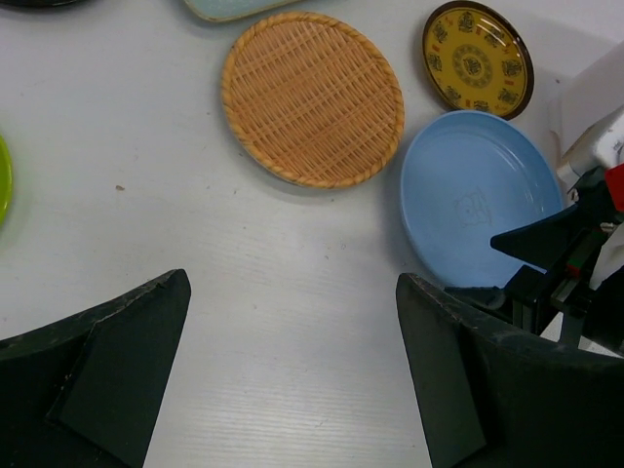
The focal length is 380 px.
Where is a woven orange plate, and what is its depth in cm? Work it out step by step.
Position in the image: (312, 97)
Endpoints: (221, 99), (403, 99)
Size in the image = 403 - 221 = 182 px
True size ≈ 17.7 cm
Distance from the camera = focal length * true size / size in the image = 380 * 17.7 / 182 = 37.0 cm
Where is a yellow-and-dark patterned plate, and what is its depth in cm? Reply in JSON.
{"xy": [478, 58], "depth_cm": 44.7}
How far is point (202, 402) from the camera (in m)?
0.30
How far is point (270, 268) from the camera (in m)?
0.34
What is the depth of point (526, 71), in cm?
45.1
